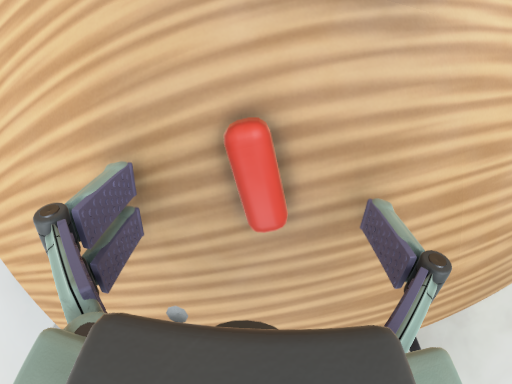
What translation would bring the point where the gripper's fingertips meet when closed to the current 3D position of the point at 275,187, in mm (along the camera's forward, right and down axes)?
(-8, 12, -10)

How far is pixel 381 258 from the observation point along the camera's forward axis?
11.0cm

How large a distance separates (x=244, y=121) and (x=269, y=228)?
0.055 meters

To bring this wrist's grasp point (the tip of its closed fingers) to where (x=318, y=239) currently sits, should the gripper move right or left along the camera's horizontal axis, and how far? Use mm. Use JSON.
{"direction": "right", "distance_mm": 42}

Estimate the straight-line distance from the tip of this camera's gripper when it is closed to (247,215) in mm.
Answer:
4

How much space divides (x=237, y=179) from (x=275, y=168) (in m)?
0.019

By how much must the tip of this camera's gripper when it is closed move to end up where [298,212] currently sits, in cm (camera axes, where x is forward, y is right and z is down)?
(2.1, 2.8, 0.4)

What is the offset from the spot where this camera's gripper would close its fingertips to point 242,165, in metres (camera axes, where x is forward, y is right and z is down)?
(-0.015, -0.004, -0.020)

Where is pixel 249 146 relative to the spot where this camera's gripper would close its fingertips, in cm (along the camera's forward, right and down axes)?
(-2.0, 0.0, -2.8)

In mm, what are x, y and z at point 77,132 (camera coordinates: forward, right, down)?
(131, -108, -36)

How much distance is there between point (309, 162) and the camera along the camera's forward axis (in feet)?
0.457

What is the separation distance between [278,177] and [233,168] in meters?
0.022

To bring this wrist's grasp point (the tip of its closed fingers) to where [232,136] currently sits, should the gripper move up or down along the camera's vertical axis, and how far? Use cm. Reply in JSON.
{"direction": "up", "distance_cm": 3.2}

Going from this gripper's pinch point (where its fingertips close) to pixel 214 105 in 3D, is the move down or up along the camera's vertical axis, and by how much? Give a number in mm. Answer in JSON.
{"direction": "up", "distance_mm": 51}

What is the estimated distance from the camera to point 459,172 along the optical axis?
139 millimetres

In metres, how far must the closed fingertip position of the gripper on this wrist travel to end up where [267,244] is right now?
0.042

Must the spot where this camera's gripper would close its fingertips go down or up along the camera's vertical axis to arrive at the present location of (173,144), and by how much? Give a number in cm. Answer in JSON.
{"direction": "up", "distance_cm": 3.3}

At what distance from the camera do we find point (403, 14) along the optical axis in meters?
0.100

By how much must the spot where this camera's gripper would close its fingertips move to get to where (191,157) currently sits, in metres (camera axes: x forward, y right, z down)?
(0.006, -0.032, -0.026)

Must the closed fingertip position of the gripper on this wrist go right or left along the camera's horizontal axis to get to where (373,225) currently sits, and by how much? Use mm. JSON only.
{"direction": "right", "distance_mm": 61}
